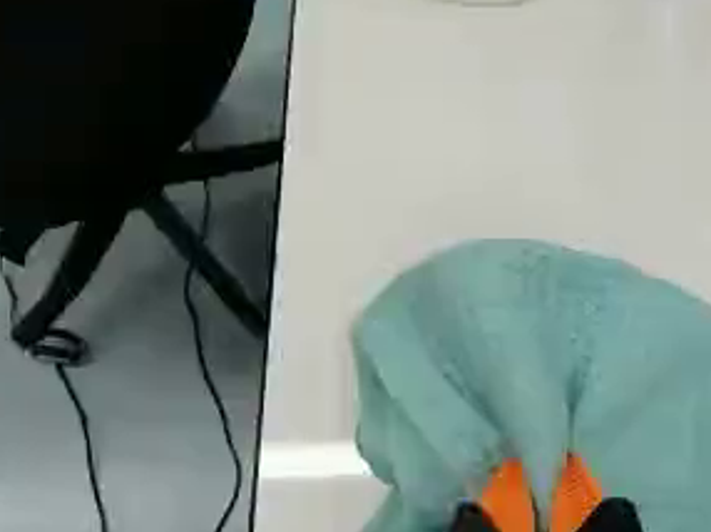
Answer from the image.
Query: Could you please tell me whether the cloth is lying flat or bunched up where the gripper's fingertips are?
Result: Bunched up
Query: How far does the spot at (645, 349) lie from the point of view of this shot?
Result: 19.2 centimetres
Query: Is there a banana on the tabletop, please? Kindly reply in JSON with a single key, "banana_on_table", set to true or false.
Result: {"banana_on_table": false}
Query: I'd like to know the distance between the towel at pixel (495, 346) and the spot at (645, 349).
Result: 5.4 centimetres
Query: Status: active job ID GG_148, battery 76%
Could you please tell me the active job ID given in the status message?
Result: The active job ID is GG_148.
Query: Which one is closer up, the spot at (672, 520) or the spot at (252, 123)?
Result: the spot at (672, 520)
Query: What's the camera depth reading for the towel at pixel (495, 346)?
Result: 19.6 centimetres
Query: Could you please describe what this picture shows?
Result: A gripper with orange fingertips is at a teal cloth on a white tabletop, with a black chair and dark cables on the grey floor to the left.
